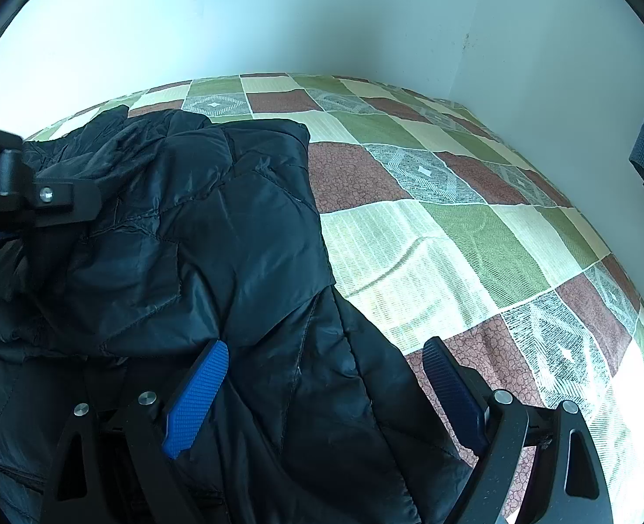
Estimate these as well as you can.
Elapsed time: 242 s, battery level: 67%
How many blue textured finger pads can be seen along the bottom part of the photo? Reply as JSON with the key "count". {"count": 2}
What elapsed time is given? The elapsed time is 242 s.
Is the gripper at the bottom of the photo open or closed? The gripper is open.
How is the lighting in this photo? Bright and clear
What's the depth of the jacket at (218, 249) in this frame? No need to be exact. 5 in
Looking at this photo, what's the depth of the point at (163, 280)? No need to be exact. 4 in
